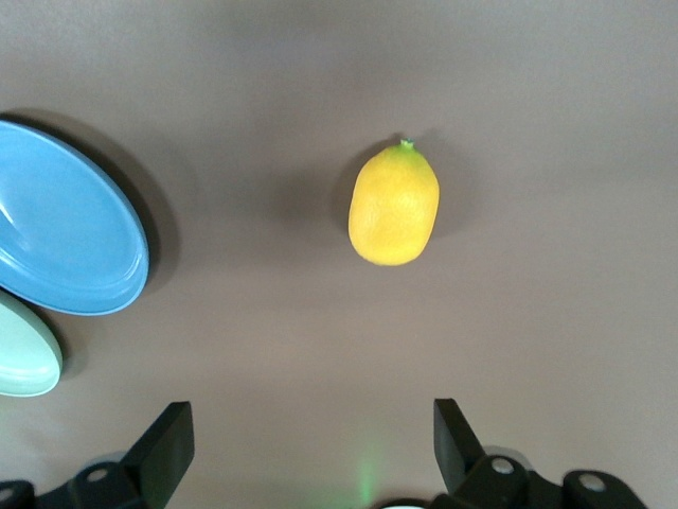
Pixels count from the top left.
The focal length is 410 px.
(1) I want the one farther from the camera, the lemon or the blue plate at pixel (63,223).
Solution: The blue plate.
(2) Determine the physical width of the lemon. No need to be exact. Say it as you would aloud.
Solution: Fifty-seven millimetres.
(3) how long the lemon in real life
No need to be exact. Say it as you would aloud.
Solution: Eighty-eight millimetres.
